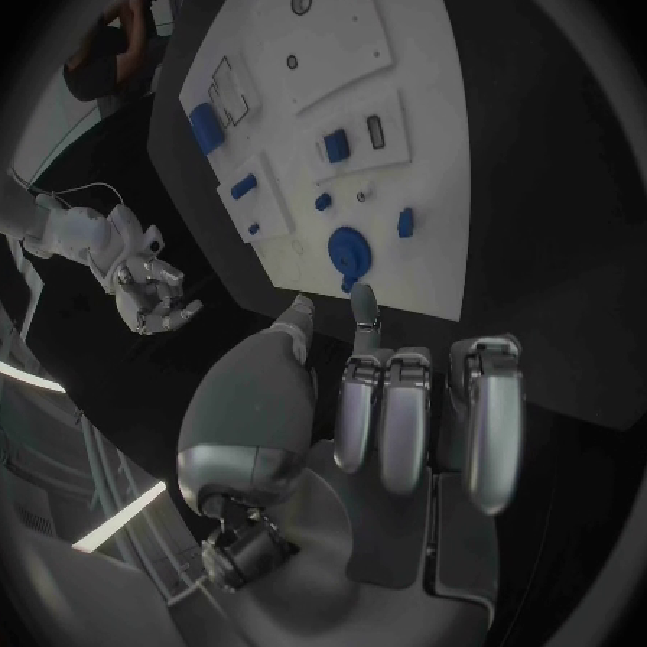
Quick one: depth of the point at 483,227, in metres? About 0.139 metres.
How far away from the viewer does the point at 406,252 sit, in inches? About 8.1 inches.
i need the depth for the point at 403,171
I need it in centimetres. About 15.2 centimetres.
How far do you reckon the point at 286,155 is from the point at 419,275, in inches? About 7.8 inches.
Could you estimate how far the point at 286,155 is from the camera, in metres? About 0.209 metres.
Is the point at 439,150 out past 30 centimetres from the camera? No.
